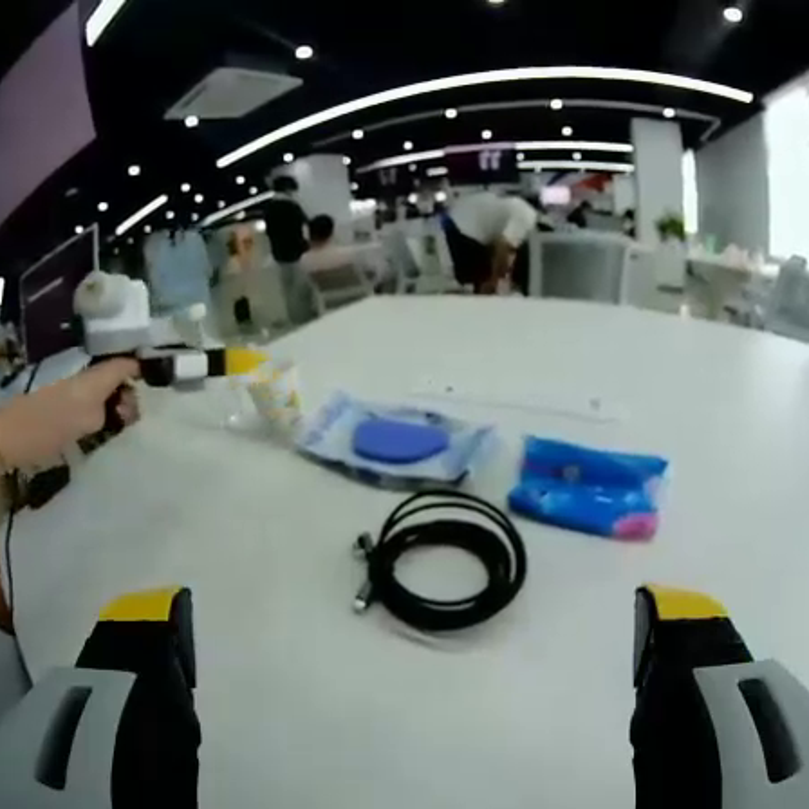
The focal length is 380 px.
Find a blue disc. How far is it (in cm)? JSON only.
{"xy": [385, 441], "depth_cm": 40.0}
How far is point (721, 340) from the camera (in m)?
0.601
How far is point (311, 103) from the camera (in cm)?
314.9
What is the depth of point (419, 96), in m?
3.503
